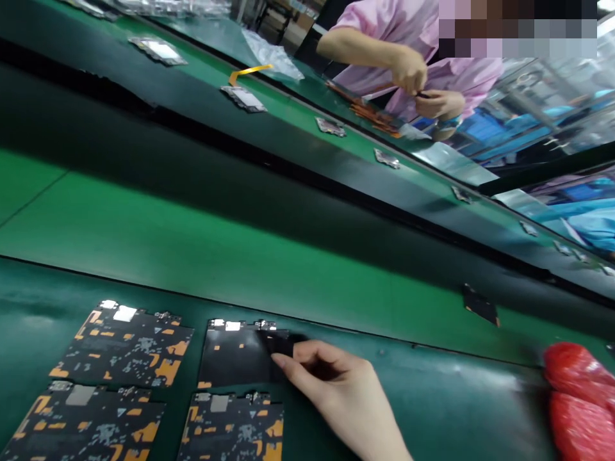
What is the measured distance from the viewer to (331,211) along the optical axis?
0.412 meters

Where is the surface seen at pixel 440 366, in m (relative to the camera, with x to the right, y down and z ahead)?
(0.181, 0.262, 0.362)

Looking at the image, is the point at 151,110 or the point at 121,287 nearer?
the point at 121,287

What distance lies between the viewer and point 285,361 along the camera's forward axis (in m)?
0.199

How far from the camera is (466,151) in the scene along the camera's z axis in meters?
3.189

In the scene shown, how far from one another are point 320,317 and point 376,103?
1.008 metres

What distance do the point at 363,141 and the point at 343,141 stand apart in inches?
3.30

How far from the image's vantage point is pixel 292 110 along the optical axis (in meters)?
0.502

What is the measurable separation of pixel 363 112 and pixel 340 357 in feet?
2.685

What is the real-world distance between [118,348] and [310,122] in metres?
0.645

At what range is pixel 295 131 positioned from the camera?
474 mm

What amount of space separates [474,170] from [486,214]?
30.0 centimetres

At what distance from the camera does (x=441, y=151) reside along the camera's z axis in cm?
97.9

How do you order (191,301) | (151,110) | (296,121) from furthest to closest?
(296,121)
(151,110)
(191,301)

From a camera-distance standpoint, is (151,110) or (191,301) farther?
(151,110)

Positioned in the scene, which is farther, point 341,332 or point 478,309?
point 478,309

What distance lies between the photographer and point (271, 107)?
459mm

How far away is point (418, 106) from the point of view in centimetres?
73.2

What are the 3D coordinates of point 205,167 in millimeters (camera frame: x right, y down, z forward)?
(-150, -125, 274)

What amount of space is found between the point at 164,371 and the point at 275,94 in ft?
2.249

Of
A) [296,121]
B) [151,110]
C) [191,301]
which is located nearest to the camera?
[191,301]

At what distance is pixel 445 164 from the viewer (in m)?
0.886

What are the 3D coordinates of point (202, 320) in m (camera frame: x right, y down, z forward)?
(-0.104, 0.122, 0.184)
